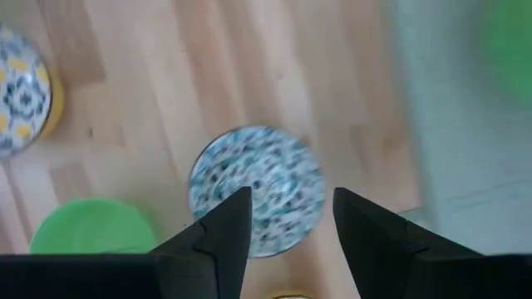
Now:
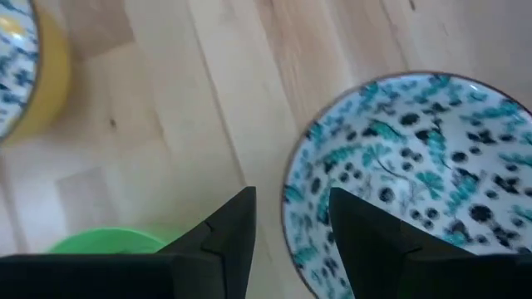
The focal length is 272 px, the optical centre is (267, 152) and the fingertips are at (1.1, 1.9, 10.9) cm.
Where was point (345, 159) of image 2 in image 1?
[233, 163]
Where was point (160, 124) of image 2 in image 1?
[123, 135]
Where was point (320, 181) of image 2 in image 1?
[217, 176]
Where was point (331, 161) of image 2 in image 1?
[225, 164]
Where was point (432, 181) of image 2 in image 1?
[281, 178]
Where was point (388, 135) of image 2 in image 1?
[257, 152]
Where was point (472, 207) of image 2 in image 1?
[297, 192]
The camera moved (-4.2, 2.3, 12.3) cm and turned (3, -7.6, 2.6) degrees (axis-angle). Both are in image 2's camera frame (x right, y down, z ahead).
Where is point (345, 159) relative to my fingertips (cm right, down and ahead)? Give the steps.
Match in image 1: (233, 163)
Lens distortion: small
With the camera's turn undone = (233, 163) rotated by (-3, 7.6, -2.6) degrees = (270, 178)
Shift in x = 270 - 345 = -75 px
Pixels from centre = 270 - 267 = 3 px
Depth = (focal length × move right - pixels from centre × move ahead) / shift = (272 × (-4.2) - 3 × 12.3) / (-75) = (-1142.4 - 36.9) / (-75) = -1179.3 / (-75) = 15.7 cm
Right of the camera = (x - centre x) × depth / focal length = (345 - 267) × 15.7 / 272 = 4.5 cm
Down from the camera = (y - centre y) × depth / focal length = (159 - 152) × 15.7 / 272 = 0.4 cm
From the fingertips = (right, down, depth) - fingertips = (4.5, 0.4, 15.7) - (1.1, 1.9, 10.9) = (3.4, -1.5, 4.8) cm
Would the fingertips close on that exact spot? no
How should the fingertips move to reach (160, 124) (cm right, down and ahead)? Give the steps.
Match in image 1: (123, 135)
Lens distortion: small
With the camera's turn undone = (123, 135) rotated by (-3, 7.6, -2.6) degrees = (166, 155)
Shift in y = 155 - 124 = 31 px
Pixels from centre = 155 - 152 = 3 px
Depth = (focal length × move down - pixels from centre × move ahead) / shift = (272 × 2.3 - 3 × 12.3) / 31 = (625.6 - 36.9) / 31 = 588.7 / 31 = 19.0 cm
Right of the camera = (x - centre x) × depth / focal length = (160 - 267) × 19.0 / 272 = -7.5 cm
Down from the camera = (y - centre y) × depth / focal length = (124 - 152) × 19.0 / 272 = -2.0 cm
From the fingertips = (right, down, depth) - fingertips = (-7.5, -2.0, 19.0) - (1.1, 1.9, 10.9) = (-8.6, -3.9, 8.1) cm
Would the fingertips close on that exact spot? no
